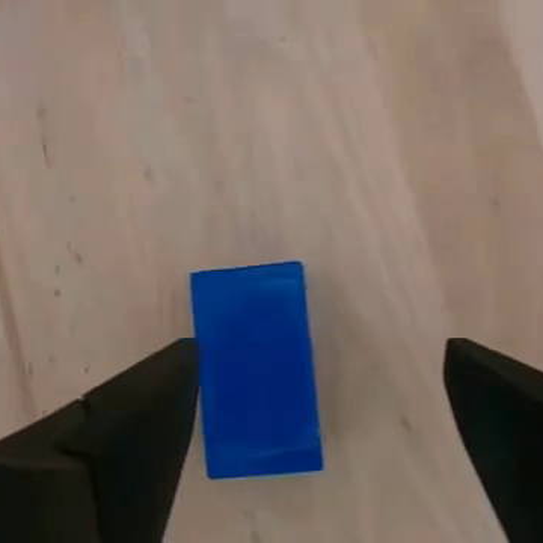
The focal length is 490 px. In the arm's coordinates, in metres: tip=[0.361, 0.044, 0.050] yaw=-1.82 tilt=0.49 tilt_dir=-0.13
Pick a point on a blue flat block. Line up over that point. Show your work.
Blue flat block: at (258, 370)
Going straight down, the gripper lands at: (316, 352)
Error right in the picture ≈ -0.016 m
Error up in the picture ≈ -0.004 m
Picture right, in the arm's axes = (cos(yaw), sin(yaw)) = (cos(-1.82), sin(-1.82)) = (-0.247, -0.969)
Picture up, in the arm's axes = (-sin(yaw), cos(yaw)) = (0.969, -0.247)
Move = error right × picture right + error up × picture up = -0.016 × (-0.247, -0.969) + (-0.004) × (0.969, -0.247) = (0.000, 0.016) m
Target = tip + move = (0.361, 0.044) + (0.000, 0.016) = (0.361, 0.060) m
Length of the move = √(0.000² + 0.016²) = 0.016 m
Lined up before the move (within 0.02 m)? 0.016 < 0.02, so yes
